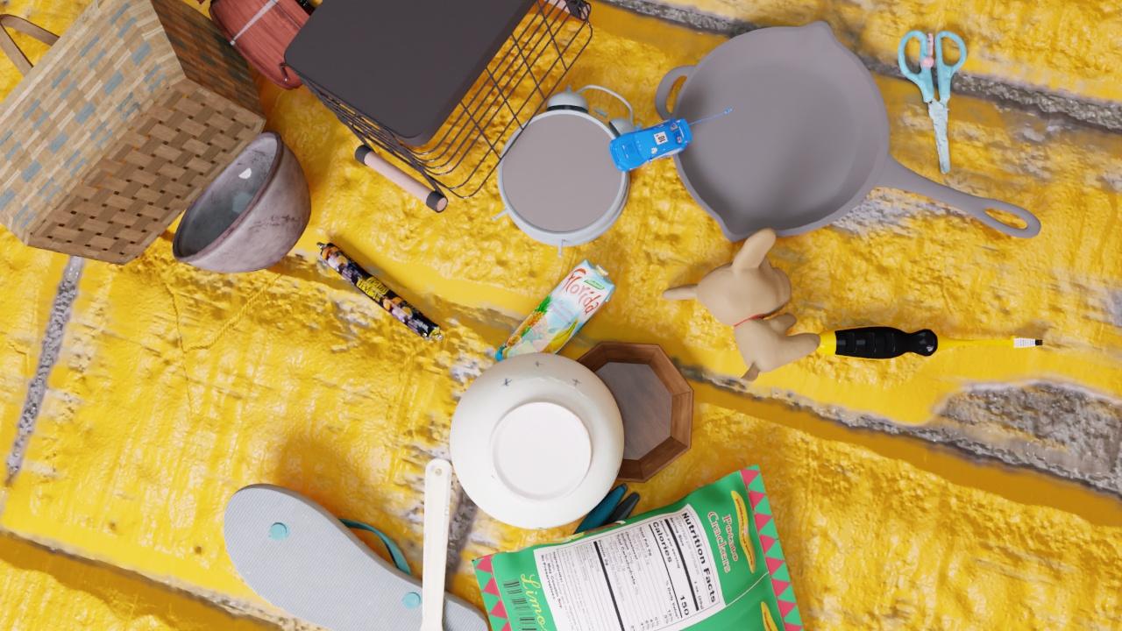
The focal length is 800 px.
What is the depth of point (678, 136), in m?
0.683
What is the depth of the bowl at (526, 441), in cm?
67.5
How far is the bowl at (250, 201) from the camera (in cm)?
74.5
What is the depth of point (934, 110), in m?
0.728
